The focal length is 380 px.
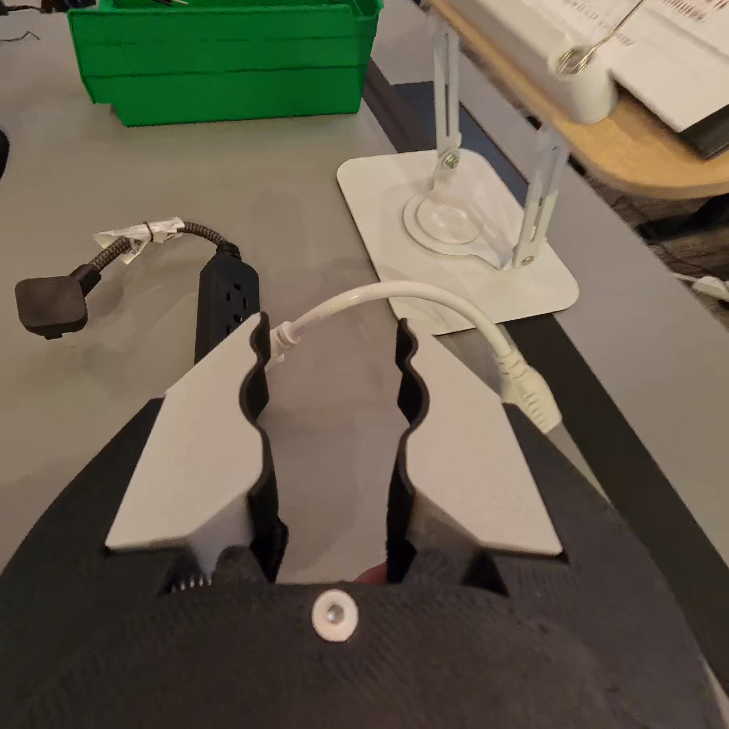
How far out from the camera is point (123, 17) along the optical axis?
30.2 cm

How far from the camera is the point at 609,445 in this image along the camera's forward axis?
0.914 feet

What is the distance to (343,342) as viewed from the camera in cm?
29.0

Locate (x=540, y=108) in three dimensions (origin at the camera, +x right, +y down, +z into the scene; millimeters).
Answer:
(82, -122, 185)

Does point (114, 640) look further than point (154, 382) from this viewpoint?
No

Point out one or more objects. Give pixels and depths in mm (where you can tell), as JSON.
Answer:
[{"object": "white document stand", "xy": [458, 237], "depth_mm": 345}, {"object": "flat plug", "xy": [51, 305], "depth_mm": 211}, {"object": "black power strip", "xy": [229, 291], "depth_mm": 259}, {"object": "white cord", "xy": [394, 293]}, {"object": "green bin", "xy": [224, 43], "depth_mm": 341}]

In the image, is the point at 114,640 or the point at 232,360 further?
the point at 232,360

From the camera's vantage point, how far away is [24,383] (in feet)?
0.78

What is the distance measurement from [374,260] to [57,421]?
0.867ft

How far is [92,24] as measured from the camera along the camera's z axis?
11.83 inches

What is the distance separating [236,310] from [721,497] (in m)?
0.34

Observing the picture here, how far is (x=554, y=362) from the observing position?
1.007 ft

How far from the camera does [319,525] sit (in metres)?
0.23

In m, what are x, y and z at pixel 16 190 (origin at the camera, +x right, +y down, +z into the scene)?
(-0.328, -0.163, 0.322)

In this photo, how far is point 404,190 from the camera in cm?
38.0

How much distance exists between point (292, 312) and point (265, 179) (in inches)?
6.69

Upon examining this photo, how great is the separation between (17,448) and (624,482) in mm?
391
